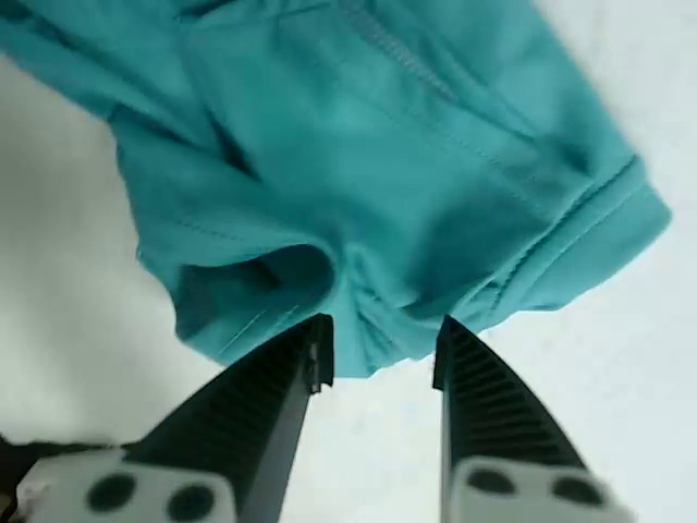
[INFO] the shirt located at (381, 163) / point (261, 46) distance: 5.3 centimetres
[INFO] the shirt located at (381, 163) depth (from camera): 16.8 centimetres
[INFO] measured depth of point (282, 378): 10.6 centimetres
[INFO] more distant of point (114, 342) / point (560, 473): Point (114, 342)
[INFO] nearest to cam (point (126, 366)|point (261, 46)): Point (261, 46)
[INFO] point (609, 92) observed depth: 16.4 centimetres
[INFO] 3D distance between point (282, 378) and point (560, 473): 5.6 centimetres
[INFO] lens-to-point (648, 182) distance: 16.3 centimetres
